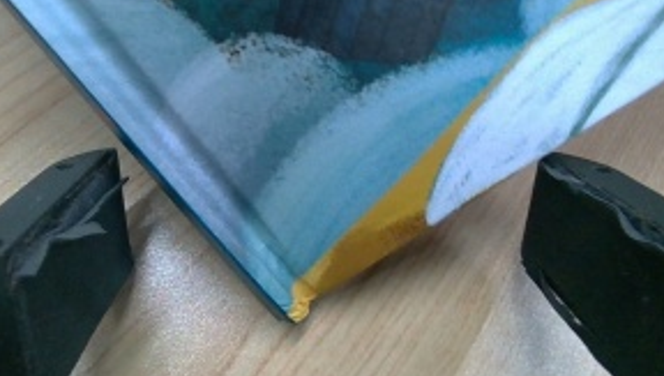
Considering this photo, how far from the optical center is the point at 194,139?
0.281 ft

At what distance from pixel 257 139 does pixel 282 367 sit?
43mm

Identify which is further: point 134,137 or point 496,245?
point 496,245

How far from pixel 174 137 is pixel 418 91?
0.137 ft

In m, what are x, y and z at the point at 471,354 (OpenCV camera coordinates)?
(0.027, 0.033, 0.101)

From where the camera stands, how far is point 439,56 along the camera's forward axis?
0.080m

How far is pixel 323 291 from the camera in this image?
0.098 meters

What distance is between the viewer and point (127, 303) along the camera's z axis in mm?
93

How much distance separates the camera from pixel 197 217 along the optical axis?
0.090 metres

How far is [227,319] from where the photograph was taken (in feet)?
0.314

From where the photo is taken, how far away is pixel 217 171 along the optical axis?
88mm

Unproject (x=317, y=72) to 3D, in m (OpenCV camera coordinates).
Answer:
(-0.003, -0.019, 0.081)

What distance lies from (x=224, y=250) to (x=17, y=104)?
0.061m

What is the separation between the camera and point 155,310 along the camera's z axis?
9.4cm

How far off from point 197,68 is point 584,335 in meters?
0.077

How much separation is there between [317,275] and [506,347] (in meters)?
0.041

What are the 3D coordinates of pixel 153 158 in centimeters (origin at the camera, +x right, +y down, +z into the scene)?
(-3.1, -0.5, 8.4)

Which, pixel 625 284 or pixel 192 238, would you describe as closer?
pixel 625 284

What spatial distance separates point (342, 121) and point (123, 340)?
57mm

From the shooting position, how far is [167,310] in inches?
3.71
